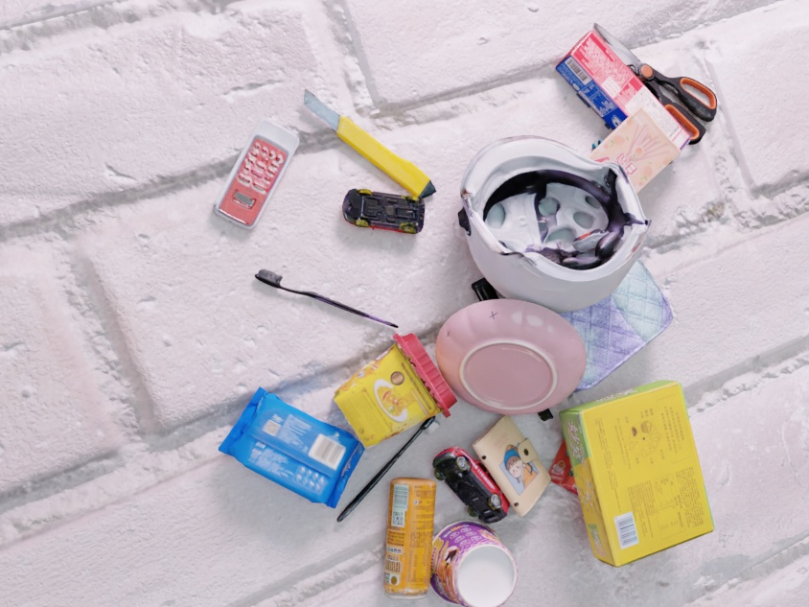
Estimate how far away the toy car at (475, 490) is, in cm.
114.0
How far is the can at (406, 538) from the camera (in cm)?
110.5
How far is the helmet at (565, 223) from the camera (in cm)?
112.3
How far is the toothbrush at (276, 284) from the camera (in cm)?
110.4
